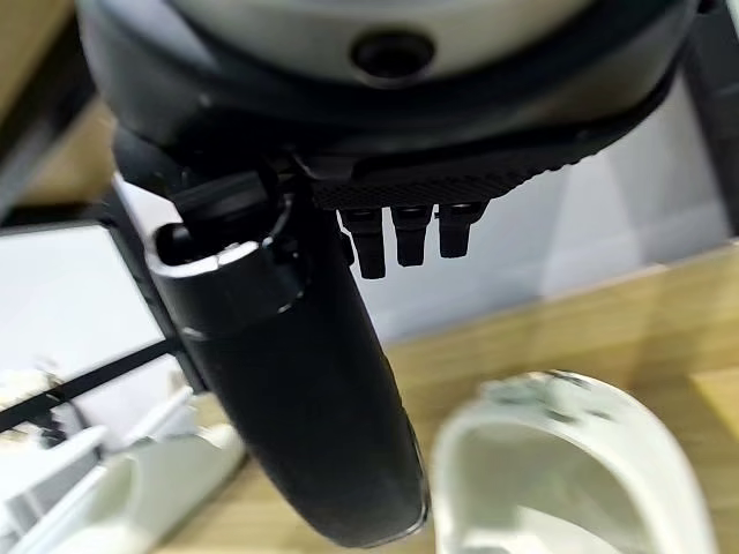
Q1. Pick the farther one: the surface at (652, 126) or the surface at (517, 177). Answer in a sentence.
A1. The farther one is the surface at (652, 126).

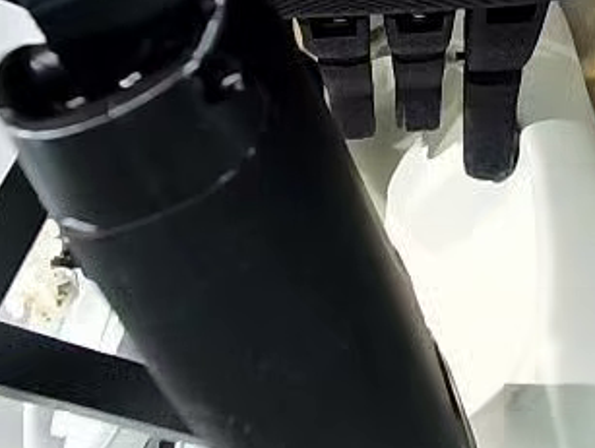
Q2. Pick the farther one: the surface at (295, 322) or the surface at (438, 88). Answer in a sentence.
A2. The farther one is the surface at (438, 88).

